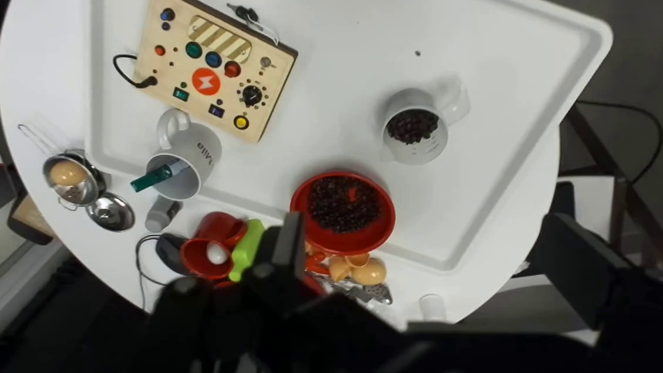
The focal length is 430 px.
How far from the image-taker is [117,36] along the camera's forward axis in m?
0.619

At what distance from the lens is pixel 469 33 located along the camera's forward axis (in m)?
0.557

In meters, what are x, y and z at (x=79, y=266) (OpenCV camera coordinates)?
(-0.808, 0.258, 1.401)

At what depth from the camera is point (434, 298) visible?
2.703 ft

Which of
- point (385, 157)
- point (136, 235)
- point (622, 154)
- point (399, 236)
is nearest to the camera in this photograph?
point (385, 157)

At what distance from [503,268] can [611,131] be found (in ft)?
4.161

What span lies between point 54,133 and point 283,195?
393 millimetres

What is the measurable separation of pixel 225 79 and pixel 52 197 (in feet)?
1.499

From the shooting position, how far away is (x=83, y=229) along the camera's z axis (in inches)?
33.38

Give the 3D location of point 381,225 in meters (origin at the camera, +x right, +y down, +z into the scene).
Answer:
(0.081, 0.064, 0.699)

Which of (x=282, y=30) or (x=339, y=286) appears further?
(x=339, y=286)

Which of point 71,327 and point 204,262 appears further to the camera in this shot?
point 71,327

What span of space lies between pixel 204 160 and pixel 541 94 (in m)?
0.489

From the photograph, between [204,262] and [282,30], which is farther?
[204,262]

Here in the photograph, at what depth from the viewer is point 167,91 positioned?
24.46 inches

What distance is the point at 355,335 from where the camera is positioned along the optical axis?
0.289ft

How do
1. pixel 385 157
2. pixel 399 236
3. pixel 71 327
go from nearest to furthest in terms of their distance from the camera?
pixel 385 157
pixel 399 236
pixel 71 327

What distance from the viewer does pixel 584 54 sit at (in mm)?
552

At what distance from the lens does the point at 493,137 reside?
2.070 feet

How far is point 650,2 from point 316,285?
4.902 feet

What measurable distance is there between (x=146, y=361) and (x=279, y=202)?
668mm

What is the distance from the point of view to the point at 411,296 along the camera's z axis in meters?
0.836

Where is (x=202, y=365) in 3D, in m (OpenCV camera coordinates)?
(-0.027, 0.038, 0.093)
